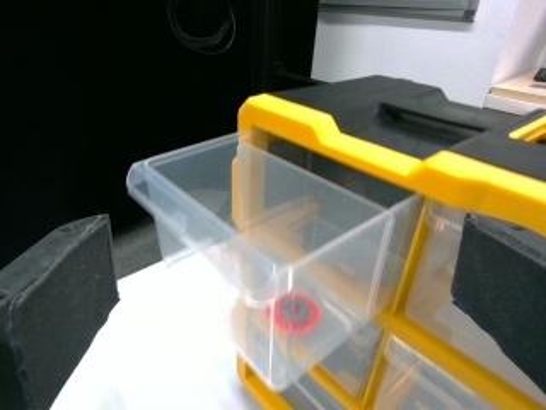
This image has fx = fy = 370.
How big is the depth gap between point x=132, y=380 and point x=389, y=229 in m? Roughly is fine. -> 0.23 m
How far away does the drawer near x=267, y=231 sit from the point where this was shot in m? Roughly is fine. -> 0.26 m
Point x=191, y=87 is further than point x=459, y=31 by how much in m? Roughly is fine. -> 0.32 m
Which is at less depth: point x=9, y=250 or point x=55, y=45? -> Point x=55, y=45
